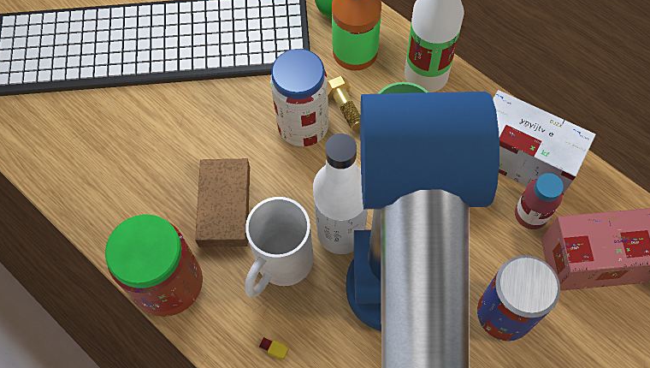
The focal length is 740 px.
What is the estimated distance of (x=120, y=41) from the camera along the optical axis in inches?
39.81

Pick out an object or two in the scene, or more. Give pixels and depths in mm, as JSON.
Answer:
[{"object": "mug", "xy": [278, 236], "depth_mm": 906}, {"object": "jar", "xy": [300, 97], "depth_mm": 844}, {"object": "bottle", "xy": [539, 201], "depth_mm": 845}, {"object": "bolt", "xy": [344, 100], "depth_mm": 957}]

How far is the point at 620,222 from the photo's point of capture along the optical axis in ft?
2.706

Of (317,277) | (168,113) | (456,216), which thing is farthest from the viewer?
(168,113)

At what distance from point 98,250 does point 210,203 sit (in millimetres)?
151

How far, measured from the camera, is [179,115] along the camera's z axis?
38.65 inches

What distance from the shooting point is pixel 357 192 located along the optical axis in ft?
2.493

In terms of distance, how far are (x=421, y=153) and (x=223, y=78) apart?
58.0 cm

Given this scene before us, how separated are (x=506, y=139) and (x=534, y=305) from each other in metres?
0.218

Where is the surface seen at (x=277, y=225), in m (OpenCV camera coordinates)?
(-0.057, 0.050, 0.882)

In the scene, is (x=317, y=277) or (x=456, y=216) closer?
(x=456, y=216)

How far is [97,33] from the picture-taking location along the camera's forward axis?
1.017 meters

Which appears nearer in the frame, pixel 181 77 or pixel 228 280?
pixel 228 280

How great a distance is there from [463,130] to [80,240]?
0.600 metres

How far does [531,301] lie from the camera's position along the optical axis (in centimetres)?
74.6

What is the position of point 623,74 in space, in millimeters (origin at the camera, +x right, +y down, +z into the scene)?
(835, -308, 2061)

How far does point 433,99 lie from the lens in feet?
1.599

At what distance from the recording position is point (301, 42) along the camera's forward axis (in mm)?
1004
